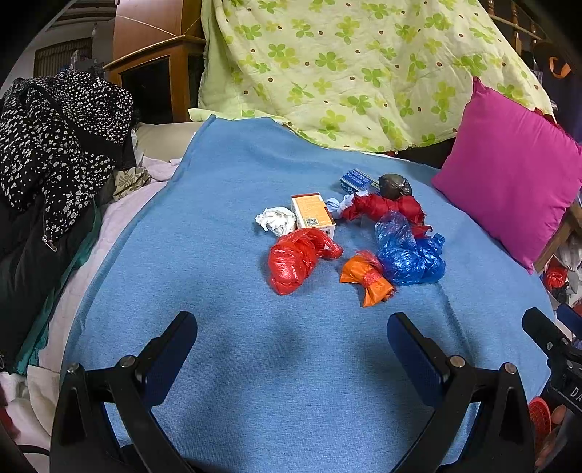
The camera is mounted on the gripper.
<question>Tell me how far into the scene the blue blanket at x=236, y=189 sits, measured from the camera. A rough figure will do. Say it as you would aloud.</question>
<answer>four hundred thirty-seven millimetres</answer>
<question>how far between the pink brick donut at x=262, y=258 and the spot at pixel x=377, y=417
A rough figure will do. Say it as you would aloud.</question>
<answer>not found</answer>
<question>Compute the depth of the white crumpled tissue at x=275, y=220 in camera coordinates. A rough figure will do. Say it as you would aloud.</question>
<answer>three hundred eighteen millimetres</answer>
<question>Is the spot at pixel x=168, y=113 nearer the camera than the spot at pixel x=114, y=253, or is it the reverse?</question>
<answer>the spot at pixel x=114, y=253</answer>
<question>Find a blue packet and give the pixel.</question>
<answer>x=357, y=180</answer>
